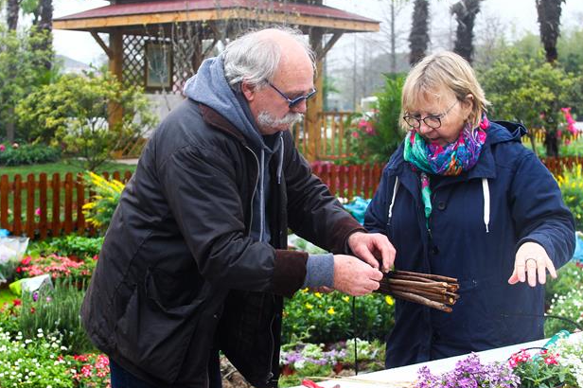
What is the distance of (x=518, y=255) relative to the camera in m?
2.69

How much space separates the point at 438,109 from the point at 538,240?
530mm

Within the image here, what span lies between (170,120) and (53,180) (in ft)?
29.0

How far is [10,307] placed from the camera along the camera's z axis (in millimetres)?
5971

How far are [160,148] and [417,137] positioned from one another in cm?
92

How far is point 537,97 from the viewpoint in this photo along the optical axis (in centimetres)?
1829

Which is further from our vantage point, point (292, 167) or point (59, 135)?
point (59, 135)

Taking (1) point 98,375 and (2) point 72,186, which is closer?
(1) point 98,375

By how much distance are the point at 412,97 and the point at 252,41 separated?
24.5 inches

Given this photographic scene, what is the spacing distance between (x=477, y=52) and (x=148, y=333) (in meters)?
47.6

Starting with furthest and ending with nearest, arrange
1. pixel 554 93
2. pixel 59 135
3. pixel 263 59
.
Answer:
1. pixel 554 93
2. pixel 59 135
3. pixel 263 59

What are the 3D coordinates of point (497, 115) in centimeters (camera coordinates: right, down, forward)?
(433, -164, 1917)

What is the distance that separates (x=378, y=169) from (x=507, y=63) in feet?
24.5

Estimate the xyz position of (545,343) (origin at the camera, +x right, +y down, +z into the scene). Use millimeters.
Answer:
(781, 458, 2817)

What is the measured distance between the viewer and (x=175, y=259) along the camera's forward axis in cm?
259

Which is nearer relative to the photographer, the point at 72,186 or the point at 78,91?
the point at 72,186

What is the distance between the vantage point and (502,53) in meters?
21.1

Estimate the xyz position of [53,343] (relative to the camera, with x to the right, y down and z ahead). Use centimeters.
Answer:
(-135, 85, 514)

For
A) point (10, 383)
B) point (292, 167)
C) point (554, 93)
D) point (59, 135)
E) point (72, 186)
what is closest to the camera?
point (292, 167)

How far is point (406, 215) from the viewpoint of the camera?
3.06m

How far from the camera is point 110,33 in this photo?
2060 cm

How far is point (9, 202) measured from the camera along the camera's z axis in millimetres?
15076

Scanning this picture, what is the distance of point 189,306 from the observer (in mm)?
2581
